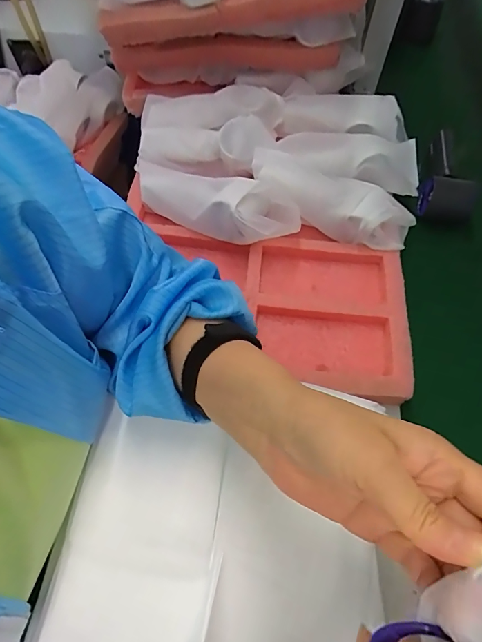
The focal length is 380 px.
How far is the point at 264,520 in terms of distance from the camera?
320mm

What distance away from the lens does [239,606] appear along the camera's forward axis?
11.46 inches

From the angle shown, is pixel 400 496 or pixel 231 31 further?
pixel 231 31

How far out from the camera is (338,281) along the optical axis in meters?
0.45

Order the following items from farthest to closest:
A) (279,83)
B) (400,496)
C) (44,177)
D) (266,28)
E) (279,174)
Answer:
(279,83) > (266,28) > (279,174) > (44,177) > (400,496)

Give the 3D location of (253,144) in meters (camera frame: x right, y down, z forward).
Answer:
(0.015, -0.214, 0.466)

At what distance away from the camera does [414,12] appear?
0.72 metres

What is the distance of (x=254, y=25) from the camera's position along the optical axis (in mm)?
495

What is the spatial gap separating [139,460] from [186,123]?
1.385ft

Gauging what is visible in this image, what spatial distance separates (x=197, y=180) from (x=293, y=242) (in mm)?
132

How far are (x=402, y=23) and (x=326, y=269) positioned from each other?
651 millimetres

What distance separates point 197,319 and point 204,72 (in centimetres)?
47.0

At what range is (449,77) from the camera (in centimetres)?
87.6

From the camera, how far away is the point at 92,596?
0.29m

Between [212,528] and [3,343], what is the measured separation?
22.1 cm

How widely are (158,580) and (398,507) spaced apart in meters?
0.22

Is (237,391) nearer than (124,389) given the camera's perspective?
Yes

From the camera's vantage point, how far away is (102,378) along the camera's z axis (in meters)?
0.30

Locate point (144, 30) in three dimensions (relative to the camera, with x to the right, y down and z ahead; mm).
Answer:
(-123, -370, 489)

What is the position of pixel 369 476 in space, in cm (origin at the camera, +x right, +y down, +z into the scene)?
(5.8, 7.1, 17.5)

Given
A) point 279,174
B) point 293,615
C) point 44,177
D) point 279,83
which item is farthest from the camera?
point 279,83

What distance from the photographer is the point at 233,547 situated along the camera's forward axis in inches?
12.22
